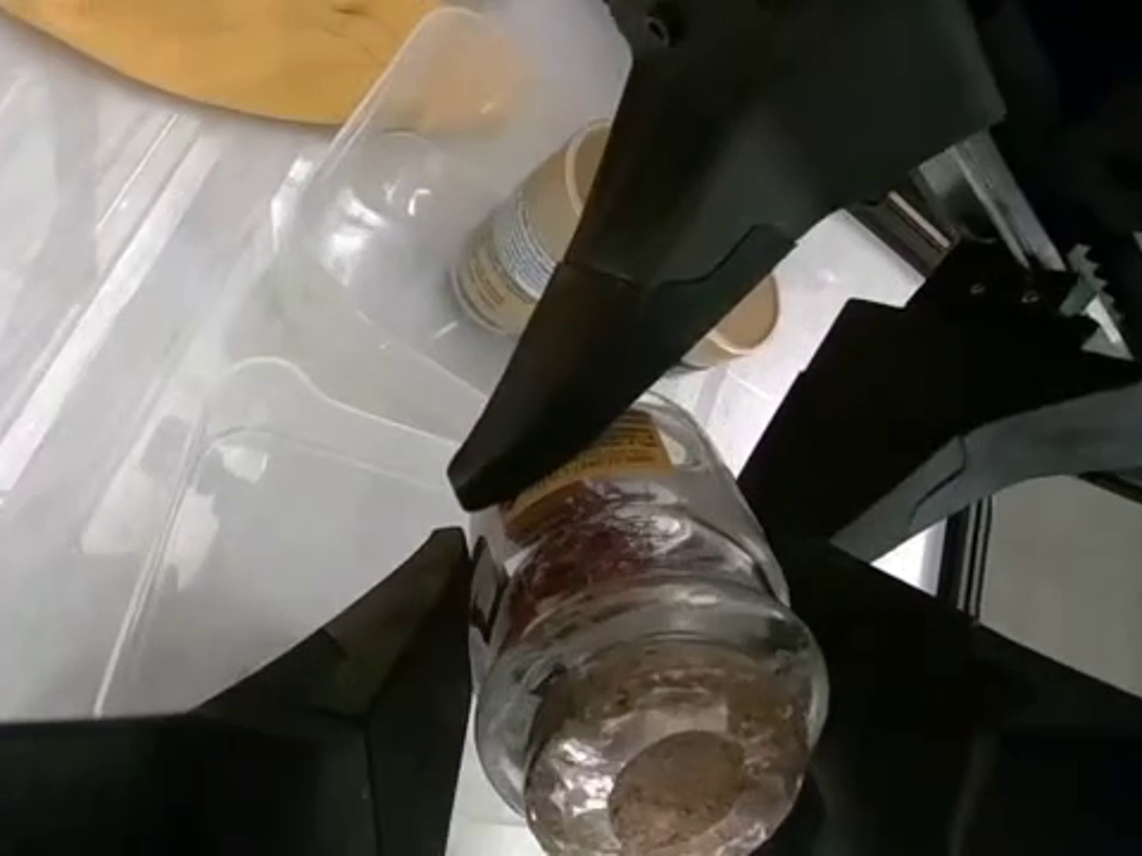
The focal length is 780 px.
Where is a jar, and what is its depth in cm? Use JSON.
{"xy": [648, 662], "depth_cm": 7.5}
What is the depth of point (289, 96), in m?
0.348
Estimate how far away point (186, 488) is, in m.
0.311
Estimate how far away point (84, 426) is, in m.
0.297
